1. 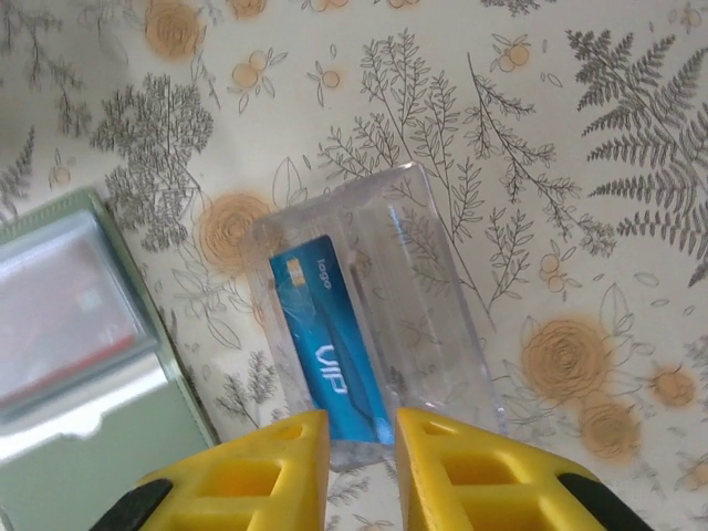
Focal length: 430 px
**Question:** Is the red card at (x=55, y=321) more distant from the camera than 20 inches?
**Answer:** No.

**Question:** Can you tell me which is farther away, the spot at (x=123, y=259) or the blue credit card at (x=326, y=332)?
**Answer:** The spot at (x=123, y=259).

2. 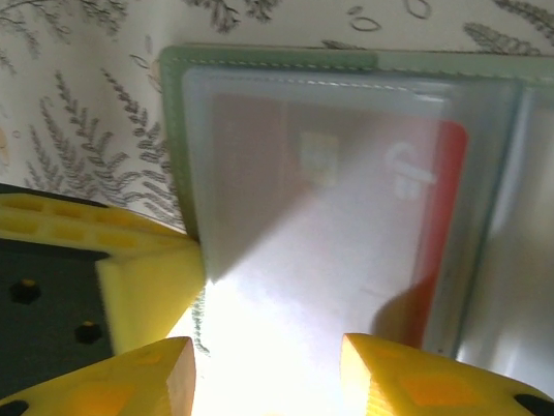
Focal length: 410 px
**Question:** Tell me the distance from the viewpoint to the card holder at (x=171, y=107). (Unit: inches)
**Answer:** Around 4.7 inches.

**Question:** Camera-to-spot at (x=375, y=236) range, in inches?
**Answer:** Around 3.8 inches.

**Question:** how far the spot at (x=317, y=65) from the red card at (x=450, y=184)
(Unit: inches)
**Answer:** Around 1.5 inches.

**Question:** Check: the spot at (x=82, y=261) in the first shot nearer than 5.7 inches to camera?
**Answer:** No.

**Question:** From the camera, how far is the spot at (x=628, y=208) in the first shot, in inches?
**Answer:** Around 8.4 inches.

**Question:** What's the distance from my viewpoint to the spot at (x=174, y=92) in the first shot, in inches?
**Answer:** Around 8.3 inches.

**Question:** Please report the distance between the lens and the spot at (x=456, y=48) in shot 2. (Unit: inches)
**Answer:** Around 2.9 inches.

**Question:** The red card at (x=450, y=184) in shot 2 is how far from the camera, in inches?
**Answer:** Around 3.3 inches.

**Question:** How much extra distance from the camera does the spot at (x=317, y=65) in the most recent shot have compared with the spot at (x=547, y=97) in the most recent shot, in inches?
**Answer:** Around 0.8 inches.

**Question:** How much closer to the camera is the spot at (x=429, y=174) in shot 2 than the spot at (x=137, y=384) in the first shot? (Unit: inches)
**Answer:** 4.7 inches.

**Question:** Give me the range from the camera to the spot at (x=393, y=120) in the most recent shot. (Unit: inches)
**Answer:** Around 3.3 inches.

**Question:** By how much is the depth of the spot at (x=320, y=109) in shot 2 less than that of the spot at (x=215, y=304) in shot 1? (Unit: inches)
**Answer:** 4.7 inches.

